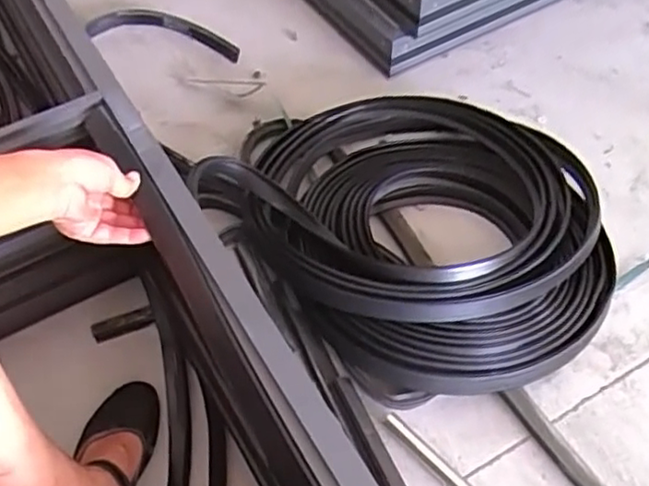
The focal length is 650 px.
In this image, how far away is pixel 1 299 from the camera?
3.006 ft

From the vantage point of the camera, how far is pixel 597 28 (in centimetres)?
125.0

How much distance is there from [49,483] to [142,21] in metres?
0.991

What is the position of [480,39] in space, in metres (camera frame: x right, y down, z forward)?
(0.278, -0.363, 1.243)

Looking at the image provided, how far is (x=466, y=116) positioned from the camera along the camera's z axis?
1.098 metres

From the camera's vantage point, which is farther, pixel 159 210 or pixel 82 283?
pixel 82 283

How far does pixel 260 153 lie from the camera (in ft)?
3.571

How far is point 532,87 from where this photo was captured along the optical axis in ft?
3.885

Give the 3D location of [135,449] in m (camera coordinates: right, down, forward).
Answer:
(-0.220, 0.239, 0.727)

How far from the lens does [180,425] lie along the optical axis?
809mm

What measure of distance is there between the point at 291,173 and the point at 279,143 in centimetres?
6.4

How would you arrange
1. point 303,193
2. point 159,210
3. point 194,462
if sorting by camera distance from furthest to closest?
point 303,193, point 194,462, point 159,210

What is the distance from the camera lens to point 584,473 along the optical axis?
77.0cm

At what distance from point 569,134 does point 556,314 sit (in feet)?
1.274

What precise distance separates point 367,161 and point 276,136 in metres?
0.176

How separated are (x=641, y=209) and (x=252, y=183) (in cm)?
57.8

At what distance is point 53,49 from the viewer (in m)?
0.869

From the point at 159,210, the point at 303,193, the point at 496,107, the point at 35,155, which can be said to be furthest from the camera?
the point at 496,107

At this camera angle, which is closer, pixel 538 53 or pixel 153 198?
pixel 153 198

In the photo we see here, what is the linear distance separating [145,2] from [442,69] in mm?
713

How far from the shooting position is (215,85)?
3.929ft

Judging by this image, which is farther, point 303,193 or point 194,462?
point 303,193

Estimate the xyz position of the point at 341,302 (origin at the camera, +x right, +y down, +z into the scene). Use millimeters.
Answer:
(20, 75, 820)
